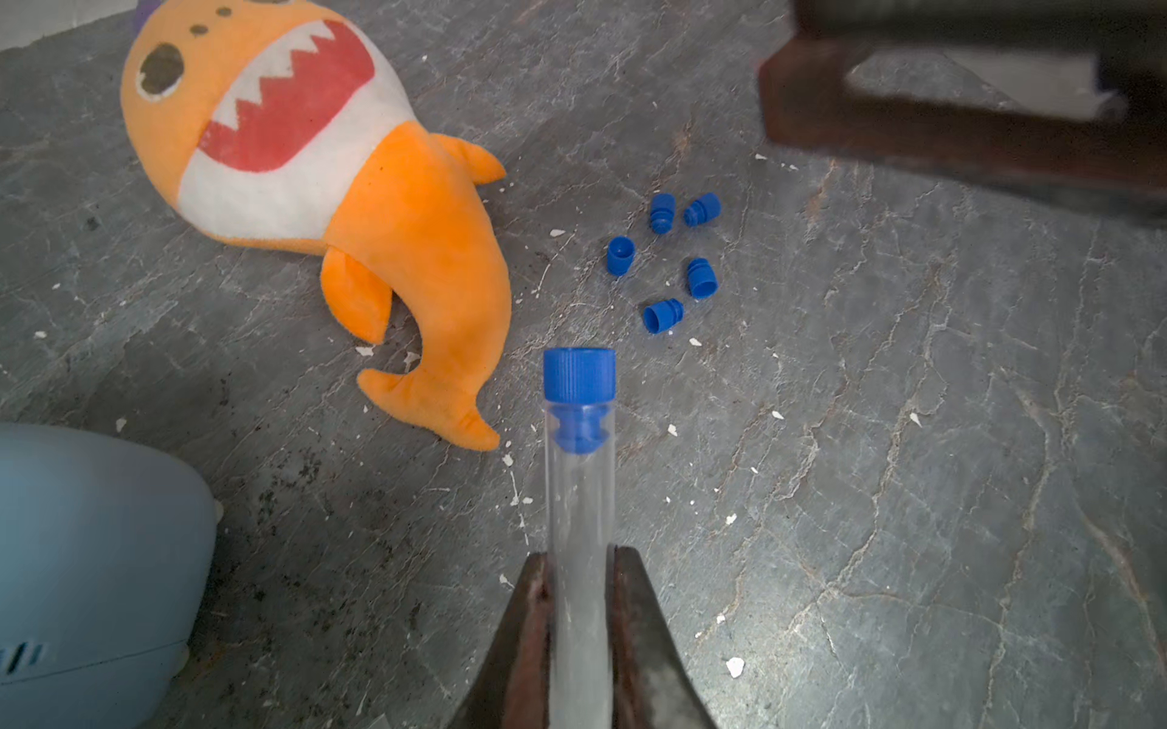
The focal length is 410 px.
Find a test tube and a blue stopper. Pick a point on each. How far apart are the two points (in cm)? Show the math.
Test tube: pixel (577, 370), depth ≈ 8.2 cm
Blue stopper: pixel (702, 211), depth ≈ 25.6 cm
Gap in the image plane ≈ 11.4 cm
Depth gap = 25.6 - 8.2 = 17.4 cm
Distance = sqrt(gap in the image plane^2 + depth gap^2) = sqrt(11.4^2 + 17.4^2) = 20.8 cm
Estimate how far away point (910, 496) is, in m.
0.212
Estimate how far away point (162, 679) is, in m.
0.140
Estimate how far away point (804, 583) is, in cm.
19.2
